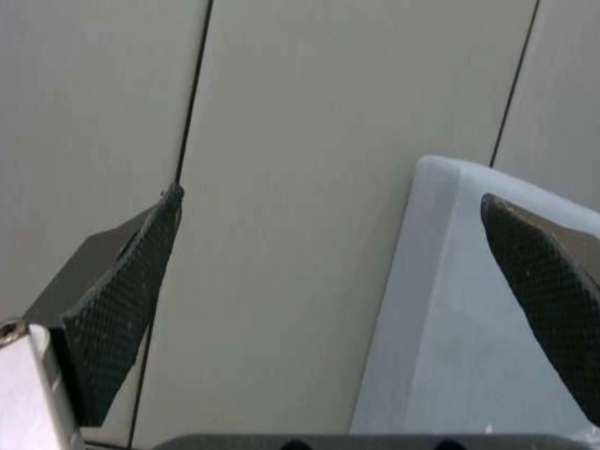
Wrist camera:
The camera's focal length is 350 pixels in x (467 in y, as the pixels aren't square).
Point (485, 109) or point (473, 192): which one is nearer the camera?
A) point (473, 192) B) point (485, 109)
A
Which of point (394, 110) and point (516, 274) is at the greater distance from the camera?
A) point (516, 274) B) point (394, 110)
B
How much distance separates the camera from point (203, 279)?
A) 125 cm B) 61 cm
B
